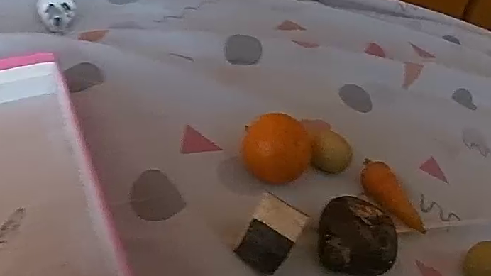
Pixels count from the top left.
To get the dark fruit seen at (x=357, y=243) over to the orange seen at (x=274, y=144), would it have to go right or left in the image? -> left
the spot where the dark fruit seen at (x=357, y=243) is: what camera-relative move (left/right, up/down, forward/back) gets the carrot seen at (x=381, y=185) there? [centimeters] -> left by 3.4 / down by 3.1 / back by 4.6
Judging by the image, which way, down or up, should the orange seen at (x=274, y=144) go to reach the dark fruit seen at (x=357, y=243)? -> down
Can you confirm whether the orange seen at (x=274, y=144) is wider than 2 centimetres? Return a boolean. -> True
